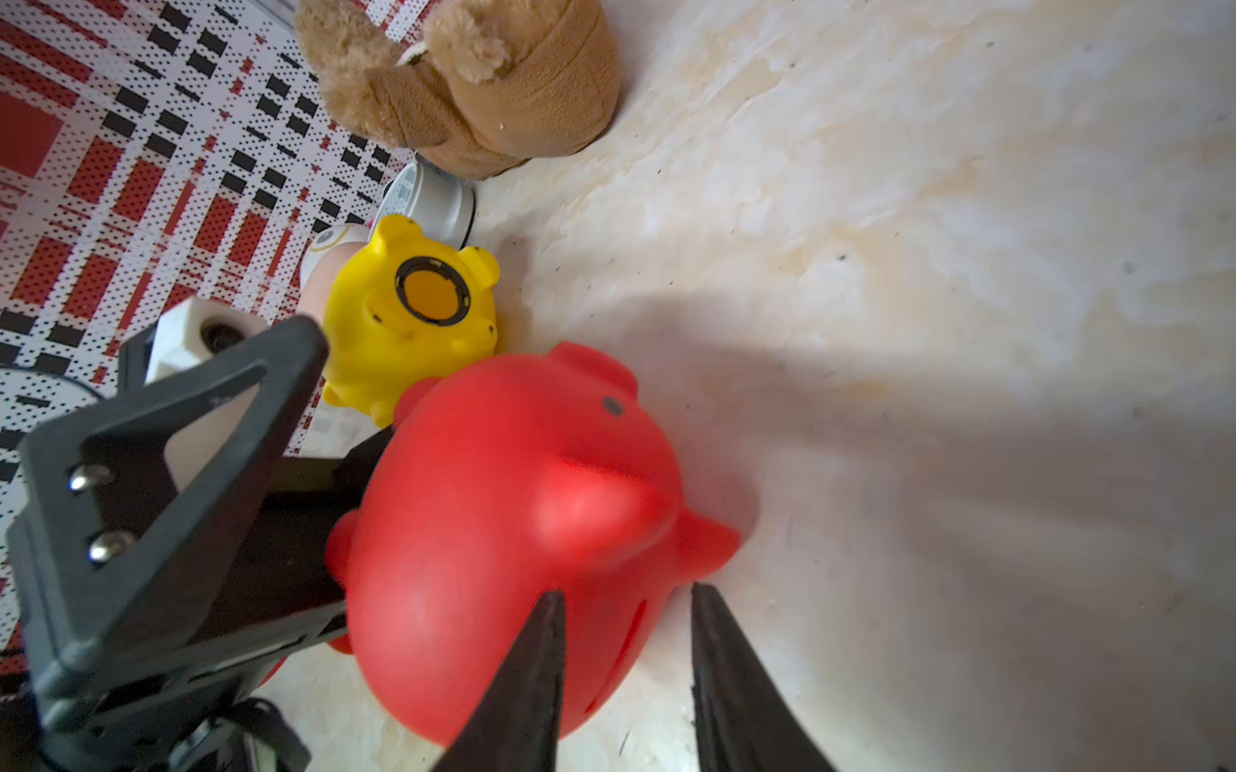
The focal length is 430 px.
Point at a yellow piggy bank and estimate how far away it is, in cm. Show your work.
Pixel: (409, 325)
Opposite edges: (371, 417), (443, 244)
Size in the image = sqrt((443 - 371)^2 + (417 - 244)^2) = 187 px
True size: about 10.8 cm
Depth = focal length * true size / size in the image = 430 * 10.8 / 187 = 24.8 cm
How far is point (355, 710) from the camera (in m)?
0.293
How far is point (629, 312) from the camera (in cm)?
23.4
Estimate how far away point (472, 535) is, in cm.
10.3
